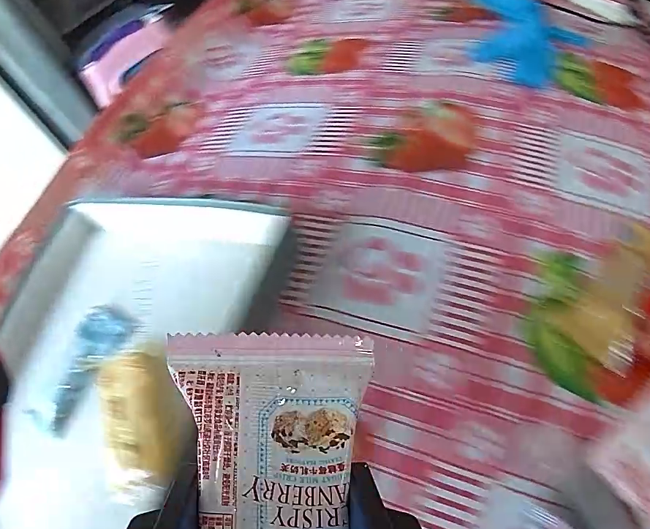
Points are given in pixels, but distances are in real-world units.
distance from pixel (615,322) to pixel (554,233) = 2.7 inches
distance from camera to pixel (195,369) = 4.0 inches
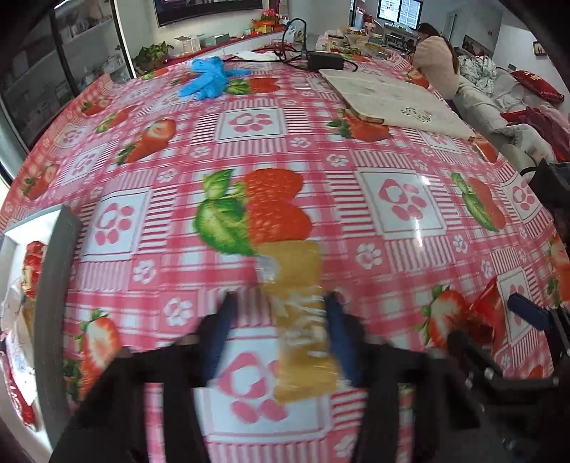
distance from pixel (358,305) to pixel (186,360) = 3.9 inches
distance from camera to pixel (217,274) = 5.2 inches
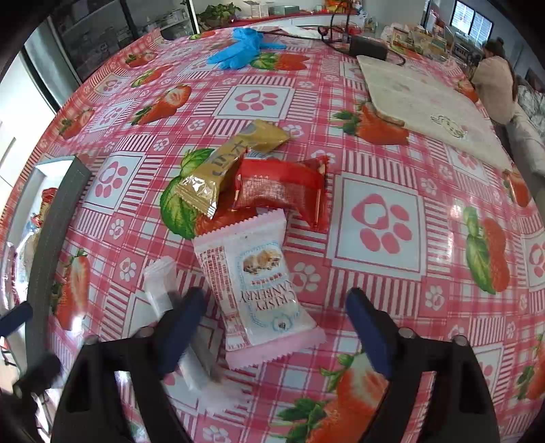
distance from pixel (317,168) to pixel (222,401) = 5.9 inches
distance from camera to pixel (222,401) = 3.6 inches
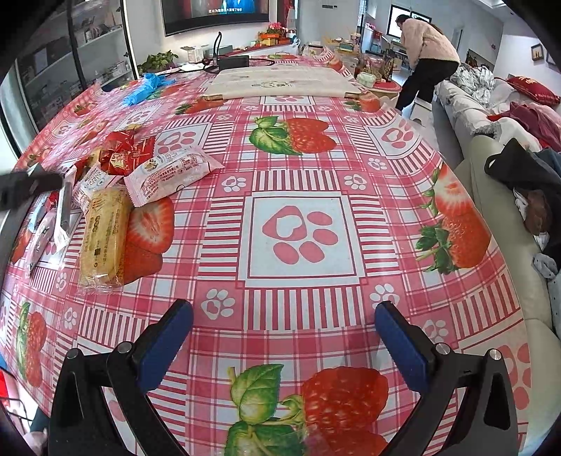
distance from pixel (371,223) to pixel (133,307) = 6.6 inches
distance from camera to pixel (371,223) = 5.6 inches
